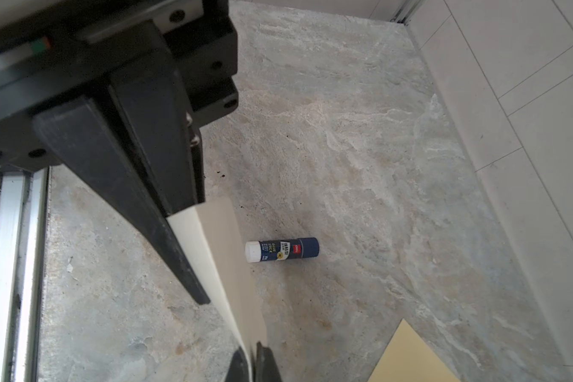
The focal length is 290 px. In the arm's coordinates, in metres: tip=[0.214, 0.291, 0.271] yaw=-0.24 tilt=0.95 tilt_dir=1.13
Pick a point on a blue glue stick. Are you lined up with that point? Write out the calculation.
Blue glue stick: pixel (282, 249)
Where the gripper would land if lowered straight down: (184, 358)
Gap right in the image ≈ 0.108 m
Gap up in the image ≈ 0.114 m
Image right, in the arm's axes = (cos(yaw), sin(yaw)) = (cos(-0.24), sin(-0.24)) = (0.971, -0.238)
Image up, in the arm's axes = (-sin(yaw), cos(yaw)) = (0.238, 0.971)
Move = gap right × image right + gap up × image up = 0.108 × (0.971, -0.238) + 0.114 × (0.238, 0.971) = (0.132, 0.085) m
Target = tip + move = (0.214, 0.291) + (0.132, 0.085) = (0.346, 0.376) m
Distance to move = √(0.132² + 0.085²) = 0.157 m
Lined up (within 0.02 m)? 0.157 ≥ 0.02, so no
